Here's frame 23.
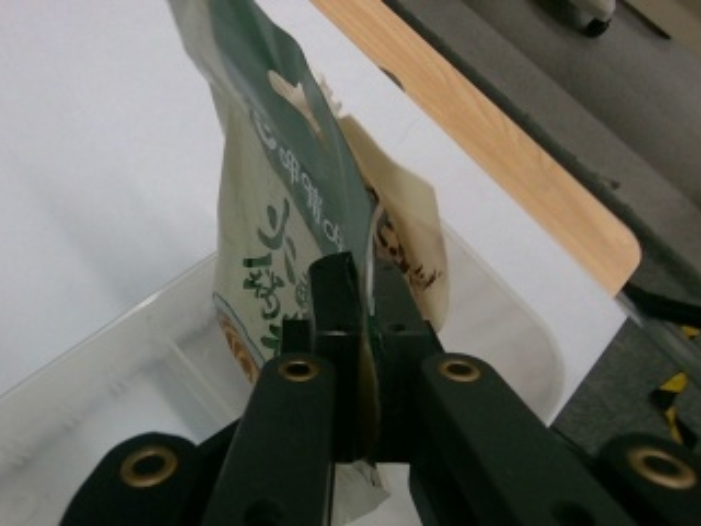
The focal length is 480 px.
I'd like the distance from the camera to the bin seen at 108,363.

Roughly 22.9 cm.

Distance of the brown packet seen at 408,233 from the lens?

12.4 cm.

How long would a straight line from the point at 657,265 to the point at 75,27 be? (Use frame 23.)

My estimate is 138.1 cm.

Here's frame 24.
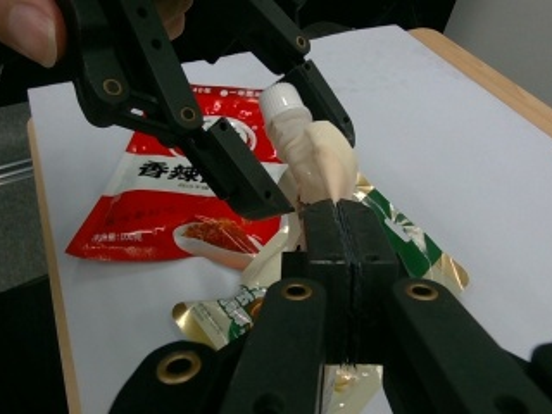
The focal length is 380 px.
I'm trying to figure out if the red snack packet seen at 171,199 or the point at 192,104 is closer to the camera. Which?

The point at 192,104, by the look of it.

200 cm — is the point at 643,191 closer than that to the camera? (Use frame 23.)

Yes

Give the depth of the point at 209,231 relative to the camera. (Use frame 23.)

It's 27.7 cm away.

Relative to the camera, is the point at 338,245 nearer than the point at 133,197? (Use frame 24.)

Yes

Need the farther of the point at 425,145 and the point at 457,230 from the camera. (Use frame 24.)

The point at 425,145, I'd say.

